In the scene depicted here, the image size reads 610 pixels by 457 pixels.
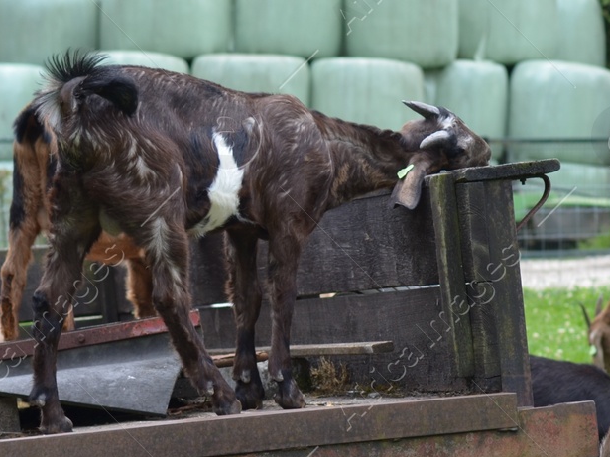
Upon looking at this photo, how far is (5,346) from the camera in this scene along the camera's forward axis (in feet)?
17.8

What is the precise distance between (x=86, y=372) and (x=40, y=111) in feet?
3.22

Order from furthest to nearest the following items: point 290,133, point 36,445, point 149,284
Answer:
1. point 149,284
2. point 290,133
3. point 36,445

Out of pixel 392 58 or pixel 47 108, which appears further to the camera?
pixel 392 58

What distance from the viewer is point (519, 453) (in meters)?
4.56

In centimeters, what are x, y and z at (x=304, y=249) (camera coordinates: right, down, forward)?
(0, 8, 576)

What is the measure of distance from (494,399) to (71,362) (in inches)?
68.4

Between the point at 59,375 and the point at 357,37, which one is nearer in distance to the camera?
the point at 59,375

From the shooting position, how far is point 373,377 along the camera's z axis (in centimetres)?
552

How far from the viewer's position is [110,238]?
551cm

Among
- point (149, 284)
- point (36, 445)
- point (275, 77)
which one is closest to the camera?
point (36, 445)

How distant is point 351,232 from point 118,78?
1.45 metres

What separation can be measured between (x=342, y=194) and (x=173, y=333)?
2.85ft

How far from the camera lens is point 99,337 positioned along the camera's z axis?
555 cm

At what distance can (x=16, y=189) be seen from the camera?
5805mm

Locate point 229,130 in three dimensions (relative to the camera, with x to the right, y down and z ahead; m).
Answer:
(-0.25, -0.32, 4.87)

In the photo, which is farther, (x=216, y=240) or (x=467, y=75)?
(x=467, y=75)

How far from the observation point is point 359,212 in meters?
5.64

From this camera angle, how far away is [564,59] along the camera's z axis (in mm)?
26837

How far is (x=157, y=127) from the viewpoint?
15.3ft

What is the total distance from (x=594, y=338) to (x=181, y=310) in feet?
20.2

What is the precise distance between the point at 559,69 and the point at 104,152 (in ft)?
72.1

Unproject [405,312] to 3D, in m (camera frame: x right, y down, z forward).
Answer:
(0.38, 0.32, 5.43)
